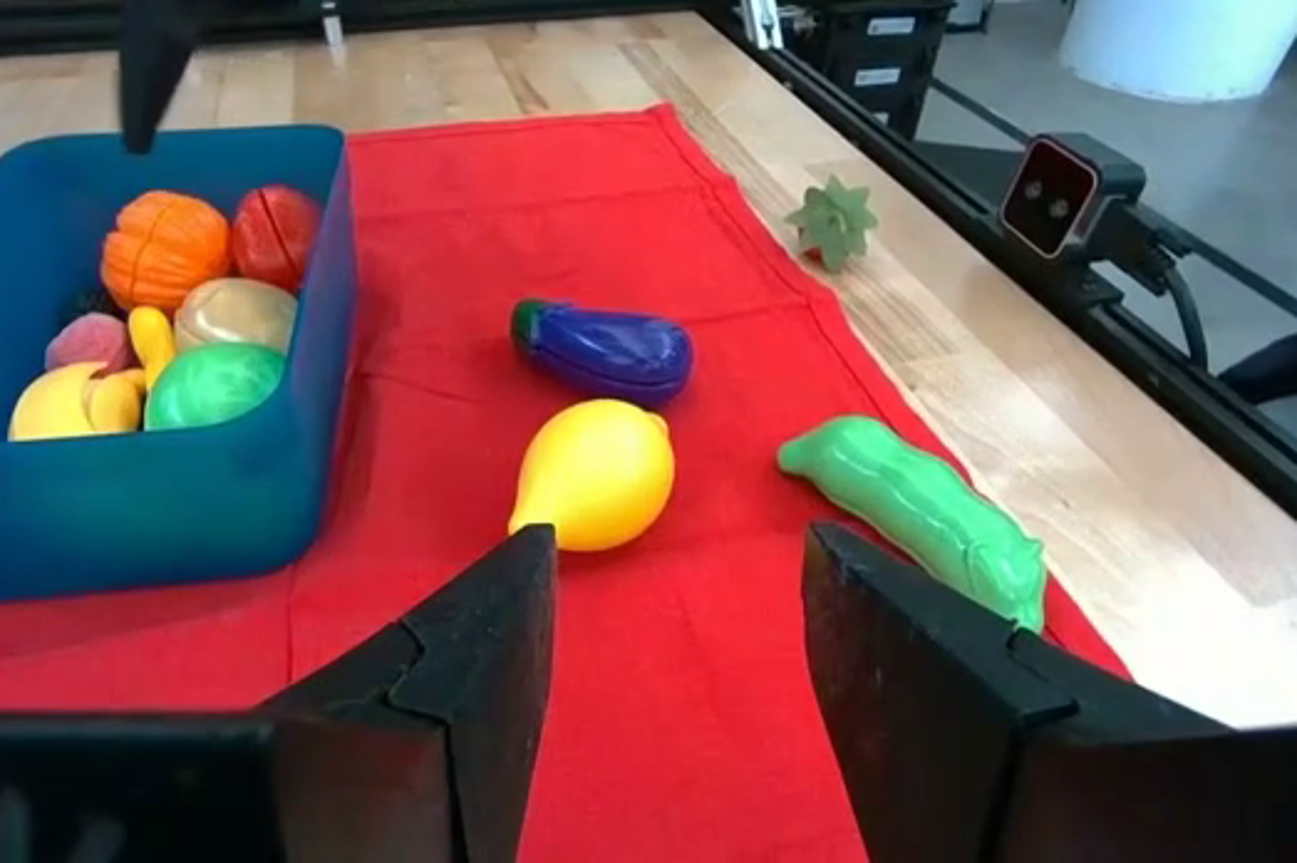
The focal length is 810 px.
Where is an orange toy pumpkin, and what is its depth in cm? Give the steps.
Pixel: (164, 254)
Edges: (166, 192), (166, 311)
Apparent span = 311 - 192 = 119 px
Real span ≈ 4.7 cm
Distance from the camera = focal length × real span / apparent span = 810 × 4.7 / 119 = 32.0 cm
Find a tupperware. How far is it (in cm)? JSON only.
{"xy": [21, 519], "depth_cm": 20.3}
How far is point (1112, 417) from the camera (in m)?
0.29
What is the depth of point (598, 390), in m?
0.29
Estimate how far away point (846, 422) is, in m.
0.26
